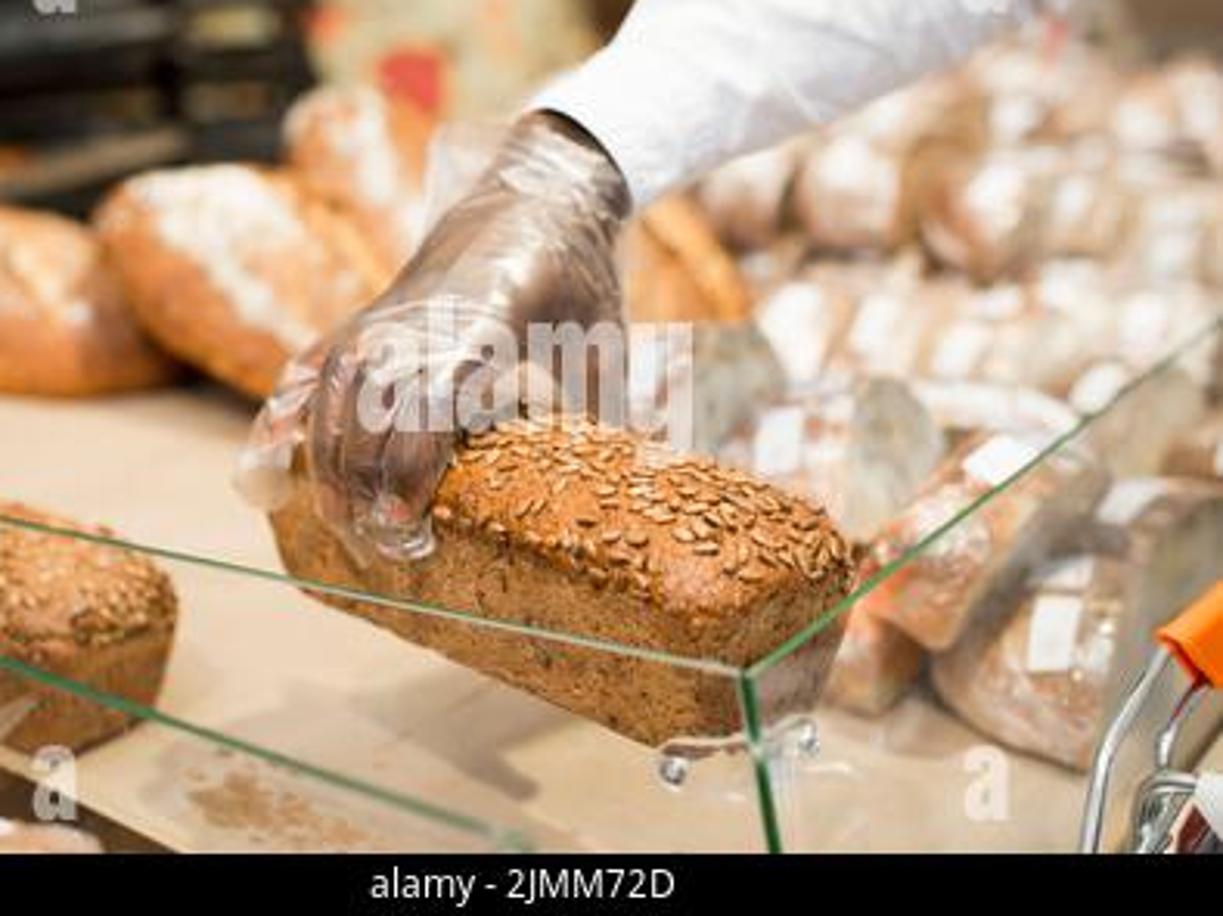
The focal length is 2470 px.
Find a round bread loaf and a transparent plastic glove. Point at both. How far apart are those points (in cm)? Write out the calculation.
Round bread loaf: pixel (13, 305), depth ≈ 134.4 cm
Transparent plastic glove: pixel (454, 343), depth ≈ 84.5 cm
Gap across the image ≈ 25.6 cm
Depth gap = 134.4 - 84.5 = 49.9 cm
Distance = √(gap across the image² + depth gap²) = √(25.6² + 49.9²) = 56.1 cm
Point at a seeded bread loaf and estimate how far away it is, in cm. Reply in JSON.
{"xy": [603, 575], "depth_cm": 78.5}
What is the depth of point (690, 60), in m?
0.94
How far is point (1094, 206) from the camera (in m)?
1.41
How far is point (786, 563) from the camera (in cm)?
77.2
